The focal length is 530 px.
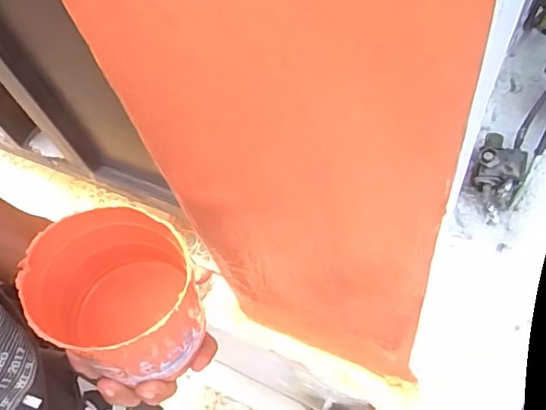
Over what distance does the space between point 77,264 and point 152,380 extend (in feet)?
0.32

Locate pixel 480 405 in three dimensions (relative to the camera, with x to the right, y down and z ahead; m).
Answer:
(0.190, 0.183, 0.480)

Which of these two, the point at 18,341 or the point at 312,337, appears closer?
the point at 18,341

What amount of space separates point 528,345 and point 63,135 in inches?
19.49

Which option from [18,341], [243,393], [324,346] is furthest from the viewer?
[243,393]

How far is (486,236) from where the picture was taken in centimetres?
53.4

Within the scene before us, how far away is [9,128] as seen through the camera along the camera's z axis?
58.1cm

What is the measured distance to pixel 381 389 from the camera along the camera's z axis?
50.3 cm

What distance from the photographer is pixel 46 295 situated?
304 mm

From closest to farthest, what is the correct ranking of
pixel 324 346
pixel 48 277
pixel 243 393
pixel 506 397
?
pixel 48 277 → pixel 506 397 → pixel 324 346 → pixel 243 393

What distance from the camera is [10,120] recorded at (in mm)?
580

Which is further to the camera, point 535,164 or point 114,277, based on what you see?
point 535,164

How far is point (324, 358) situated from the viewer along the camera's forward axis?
528 mm

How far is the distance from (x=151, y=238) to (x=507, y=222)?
375mm

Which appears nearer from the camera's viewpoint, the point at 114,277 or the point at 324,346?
the point at 114,277

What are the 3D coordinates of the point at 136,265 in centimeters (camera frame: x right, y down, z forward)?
(-9.7, 4.3, 37.5)

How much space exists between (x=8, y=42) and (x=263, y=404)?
3.382 ft

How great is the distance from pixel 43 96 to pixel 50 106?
0.01 meters

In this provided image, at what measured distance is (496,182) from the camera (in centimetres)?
53.4

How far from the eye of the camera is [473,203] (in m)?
0.54

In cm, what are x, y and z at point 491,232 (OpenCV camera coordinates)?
(22.3, 2.8, 53.5)

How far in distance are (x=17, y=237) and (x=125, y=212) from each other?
160mm

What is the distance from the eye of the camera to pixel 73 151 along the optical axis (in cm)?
55.4
